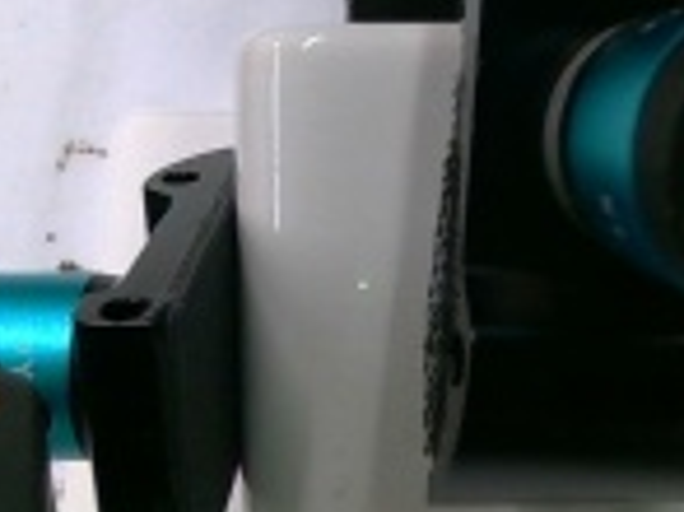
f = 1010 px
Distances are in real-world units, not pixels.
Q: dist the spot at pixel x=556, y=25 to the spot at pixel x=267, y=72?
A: 2.2 centimetres.
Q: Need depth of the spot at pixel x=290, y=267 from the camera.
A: 7.6 centimetres.
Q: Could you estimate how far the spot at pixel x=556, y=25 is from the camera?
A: 7.5 centimetres.
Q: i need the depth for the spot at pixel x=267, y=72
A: 7.6 centimetres.
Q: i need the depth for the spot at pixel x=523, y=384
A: 7.7 centimetres.
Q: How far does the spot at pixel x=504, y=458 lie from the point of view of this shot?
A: 7.5 centimetres.
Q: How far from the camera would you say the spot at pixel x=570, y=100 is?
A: 7.0 centimetres.
